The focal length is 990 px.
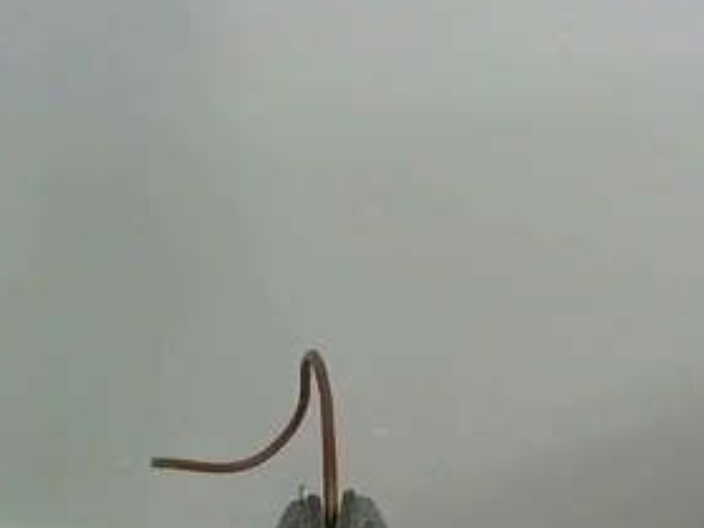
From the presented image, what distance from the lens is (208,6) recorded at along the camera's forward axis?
0.446 metres

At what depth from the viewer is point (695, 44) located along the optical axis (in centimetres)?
47.9

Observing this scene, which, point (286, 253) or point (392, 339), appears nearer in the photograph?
point (286, 253)

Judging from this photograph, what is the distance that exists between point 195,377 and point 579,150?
0.251 metres

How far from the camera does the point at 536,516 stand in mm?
703

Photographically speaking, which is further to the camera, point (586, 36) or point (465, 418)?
point (465, 418)

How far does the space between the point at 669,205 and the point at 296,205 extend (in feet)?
0.654

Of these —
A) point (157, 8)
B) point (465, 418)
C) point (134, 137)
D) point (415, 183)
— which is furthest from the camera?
point (465, 418)

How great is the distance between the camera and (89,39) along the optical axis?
0.449 meters

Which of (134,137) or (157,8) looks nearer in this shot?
(157,8)

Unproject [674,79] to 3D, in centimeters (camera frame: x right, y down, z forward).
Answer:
(15.5, -8.7, 49.0)

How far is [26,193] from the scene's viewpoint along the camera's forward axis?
494mm

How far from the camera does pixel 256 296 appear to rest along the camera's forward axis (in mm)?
549

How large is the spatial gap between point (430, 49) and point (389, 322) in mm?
166

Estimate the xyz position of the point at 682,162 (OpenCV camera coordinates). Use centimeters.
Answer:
(17.0, -5.1, 52.1)

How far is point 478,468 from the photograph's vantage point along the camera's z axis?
66.2cm

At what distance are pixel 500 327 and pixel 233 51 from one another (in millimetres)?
227

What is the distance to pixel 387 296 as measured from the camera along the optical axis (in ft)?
1.830

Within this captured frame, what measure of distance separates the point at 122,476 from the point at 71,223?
0.657ft

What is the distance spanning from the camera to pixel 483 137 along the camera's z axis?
501 millimetres

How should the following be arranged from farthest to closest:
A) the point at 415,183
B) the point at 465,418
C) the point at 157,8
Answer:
the point at 465,418
the point at 415,183
the point at 157,8

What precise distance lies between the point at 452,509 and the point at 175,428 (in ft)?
0.690

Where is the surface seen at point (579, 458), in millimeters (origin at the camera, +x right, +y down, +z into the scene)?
(155, 133, 667)
